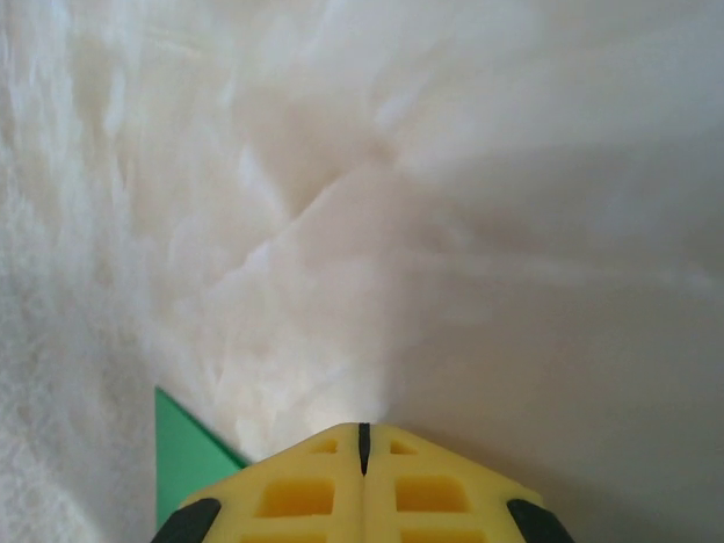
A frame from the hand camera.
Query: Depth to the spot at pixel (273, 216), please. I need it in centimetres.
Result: The camera is 11.4 centimetres from the spot at pixel (273, 216).
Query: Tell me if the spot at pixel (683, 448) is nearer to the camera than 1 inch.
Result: No
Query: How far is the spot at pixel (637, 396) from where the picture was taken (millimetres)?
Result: Close to 65 millimetres.
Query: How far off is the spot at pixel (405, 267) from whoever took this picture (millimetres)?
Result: The camera is 90 millimetres from the spot at pixel (405, 267).
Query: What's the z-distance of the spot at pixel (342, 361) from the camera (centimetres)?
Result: 10.4 centimetres or so.
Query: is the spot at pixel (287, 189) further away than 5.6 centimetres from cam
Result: Yes
